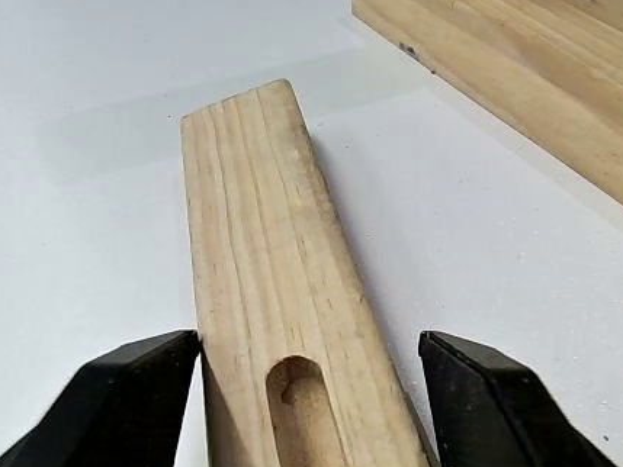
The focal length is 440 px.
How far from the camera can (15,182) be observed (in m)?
0.176

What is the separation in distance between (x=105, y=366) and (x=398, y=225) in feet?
0.350

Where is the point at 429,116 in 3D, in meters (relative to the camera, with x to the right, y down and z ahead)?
(0.050, -0.048, 0.197)

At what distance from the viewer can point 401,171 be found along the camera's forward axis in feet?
0.562

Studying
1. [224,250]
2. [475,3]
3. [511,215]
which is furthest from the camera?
[475,3]

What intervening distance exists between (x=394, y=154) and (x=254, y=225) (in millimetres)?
81

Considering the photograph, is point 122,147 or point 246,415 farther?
point 122,147

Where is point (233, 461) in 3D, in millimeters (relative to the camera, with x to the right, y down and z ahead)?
(-15, 42, 76)

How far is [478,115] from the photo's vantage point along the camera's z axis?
7.77 inches

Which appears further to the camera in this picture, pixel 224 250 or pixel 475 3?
pixel 475 3

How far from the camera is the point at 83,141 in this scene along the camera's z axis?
192 mm

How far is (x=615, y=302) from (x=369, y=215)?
3.09 inches

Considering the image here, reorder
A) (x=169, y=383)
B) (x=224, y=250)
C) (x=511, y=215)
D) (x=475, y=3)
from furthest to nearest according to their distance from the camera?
(x=475, y=3), (x=511, y=215), (x=224, y=250), (x=169, y=383)

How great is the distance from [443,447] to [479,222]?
0.291 ft

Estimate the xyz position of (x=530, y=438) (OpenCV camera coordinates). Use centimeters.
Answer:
(3.0, 2.8, 5.7)

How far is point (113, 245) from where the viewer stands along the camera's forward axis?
0.152 m

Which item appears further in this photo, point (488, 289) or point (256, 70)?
point (256, 70)

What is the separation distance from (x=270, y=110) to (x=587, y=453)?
12.9 cm

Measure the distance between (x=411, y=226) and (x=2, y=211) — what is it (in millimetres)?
146

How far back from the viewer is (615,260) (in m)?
0.136

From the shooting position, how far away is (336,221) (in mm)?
115

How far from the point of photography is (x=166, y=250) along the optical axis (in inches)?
5.92

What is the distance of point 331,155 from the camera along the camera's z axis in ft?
0.589
